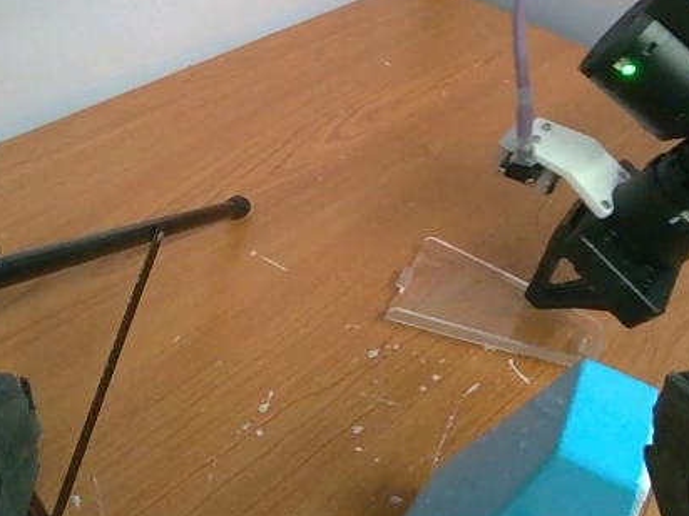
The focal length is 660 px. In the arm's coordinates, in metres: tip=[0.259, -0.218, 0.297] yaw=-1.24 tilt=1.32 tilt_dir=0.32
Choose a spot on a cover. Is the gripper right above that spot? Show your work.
Cover: pixel (489, 296)
Spot straight below the gripper: below the image
Gap right in the image ≈ 0.122 m
Gap up in the image ≈ 0.266 m
Image right, in the arm's axes = (cos(yaw), sin(yaw)) = (cos(-1.24), sin(-1.24)) = (0.325, -0.946)
Image up, in the arm's axes = (-sin(yaw), cos(yaw)) = (0.946, 0.325)
Move = gap right × image right + gap up × image up = 0.122 × (0.325, -0.946) + 0.266 × (0.946, 0.325) = (0.291, -0.029) m
Goal = tip + move = (0.259, -0.218) + (0.291, -0.029) = (0.550, -0.247) m
Distance to move = √(0.291² + (-0.029)²) = 0.292 m
Lined up (within 0.02 m)? 0.292 ≥ 0.02, so no
